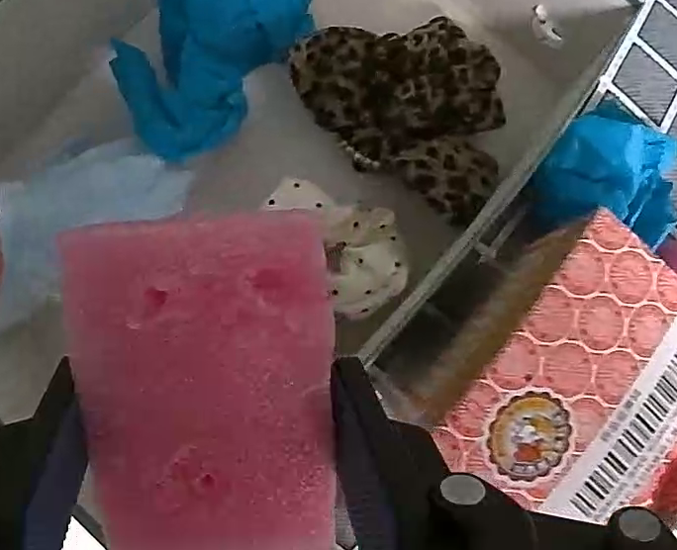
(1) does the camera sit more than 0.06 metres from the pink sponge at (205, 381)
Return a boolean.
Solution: true
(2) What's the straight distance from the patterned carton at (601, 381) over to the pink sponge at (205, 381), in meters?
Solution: 0.10 metres
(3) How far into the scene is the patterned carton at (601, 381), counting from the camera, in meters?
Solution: 0.14 metres
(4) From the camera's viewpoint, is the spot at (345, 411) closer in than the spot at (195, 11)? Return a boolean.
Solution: true
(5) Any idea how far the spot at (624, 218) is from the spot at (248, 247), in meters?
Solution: 0.20 metres
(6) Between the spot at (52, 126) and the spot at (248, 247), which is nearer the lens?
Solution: the spot at (248, 247)
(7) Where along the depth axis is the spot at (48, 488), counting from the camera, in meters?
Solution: 0.08 metres
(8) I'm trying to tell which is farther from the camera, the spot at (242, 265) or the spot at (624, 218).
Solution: the spot at (624, 218)
